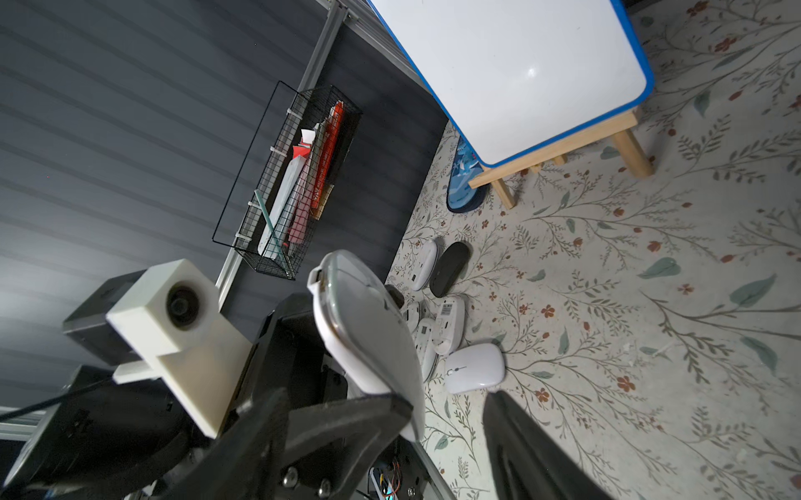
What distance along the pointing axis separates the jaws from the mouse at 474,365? 9.4 in
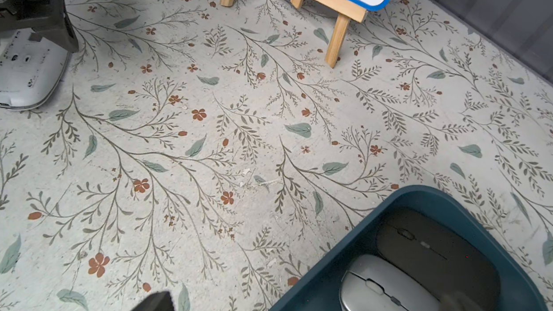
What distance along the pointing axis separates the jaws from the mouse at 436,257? 5.2 in
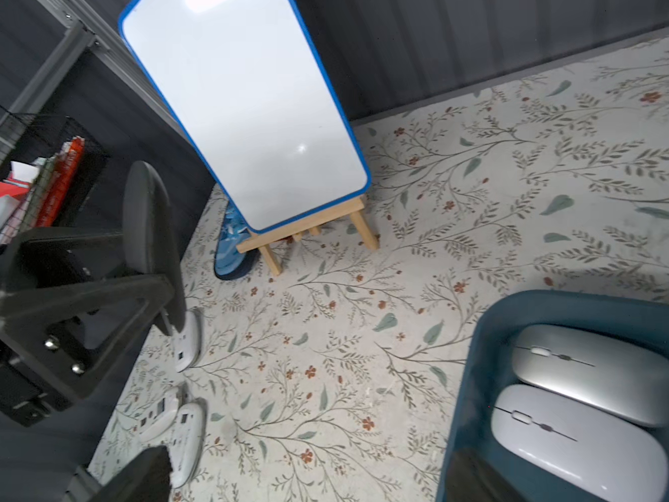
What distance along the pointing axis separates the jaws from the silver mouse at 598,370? 5.9 in
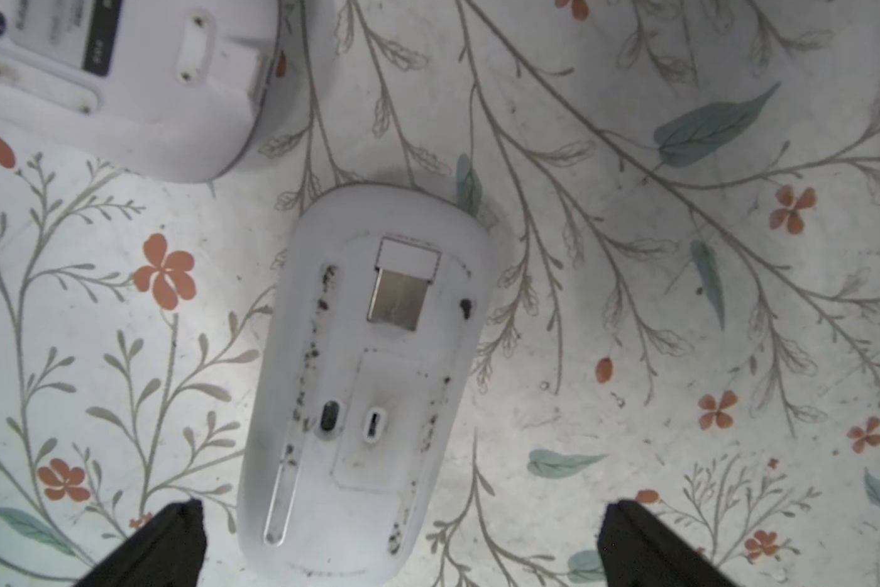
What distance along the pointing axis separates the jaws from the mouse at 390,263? 1.3 in
